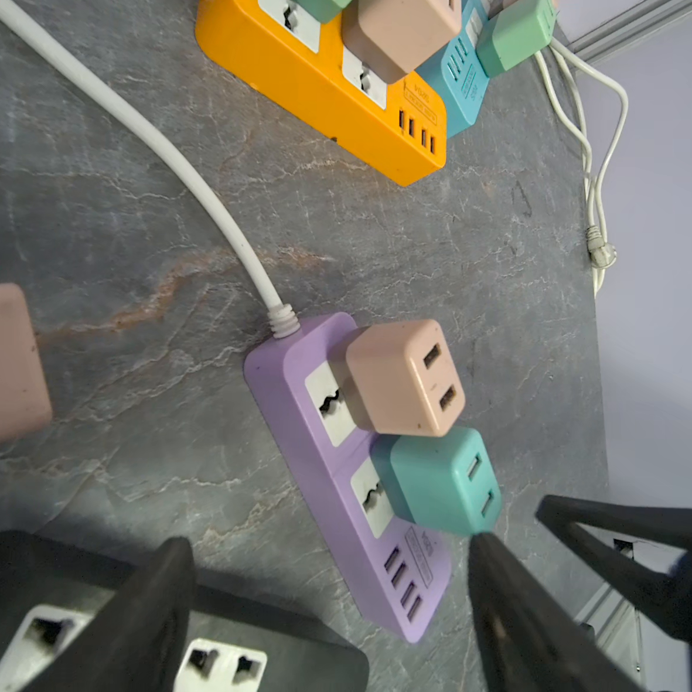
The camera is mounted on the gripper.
Suppose a check flags an error unless the teal plug sits right of the gripper from the camera's view. Would the check pass?
yes

In standard pixel coordinates, does the black strip have a larger x-coordinate than the teal plug?
no

In the picture, is moving to the black strip from the centre a move towards or away from the left edge?
towards

